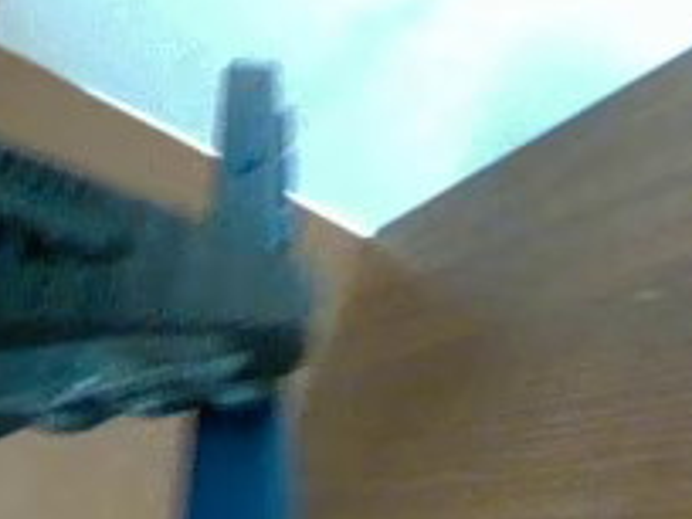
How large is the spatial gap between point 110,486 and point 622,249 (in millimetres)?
397

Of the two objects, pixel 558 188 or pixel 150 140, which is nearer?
pixel 558 188

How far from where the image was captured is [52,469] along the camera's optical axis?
2.511ft

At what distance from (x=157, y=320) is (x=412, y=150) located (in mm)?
749

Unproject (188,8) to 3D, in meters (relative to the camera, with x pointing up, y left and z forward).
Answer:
(0.170, 0.110, 0.766)

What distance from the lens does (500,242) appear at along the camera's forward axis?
0.728 m

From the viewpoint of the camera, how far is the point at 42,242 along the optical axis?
3.38 inches

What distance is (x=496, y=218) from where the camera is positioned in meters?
0.752

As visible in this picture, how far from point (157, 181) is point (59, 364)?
81.5 cm

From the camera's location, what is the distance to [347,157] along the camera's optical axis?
0.863 m

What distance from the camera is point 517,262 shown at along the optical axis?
695 mm

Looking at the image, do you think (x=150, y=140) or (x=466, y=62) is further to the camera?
(x=150, y=140)

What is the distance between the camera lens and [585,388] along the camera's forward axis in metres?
0.560

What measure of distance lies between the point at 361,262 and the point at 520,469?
0.398 metres

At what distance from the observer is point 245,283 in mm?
86

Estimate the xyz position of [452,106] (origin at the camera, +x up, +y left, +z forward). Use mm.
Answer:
(98, -65, 766)

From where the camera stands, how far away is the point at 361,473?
2.376ft

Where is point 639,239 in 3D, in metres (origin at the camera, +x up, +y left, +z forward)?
(0.008, -0.143, 0.593)

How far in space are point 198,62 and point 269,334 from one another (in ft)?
2.488
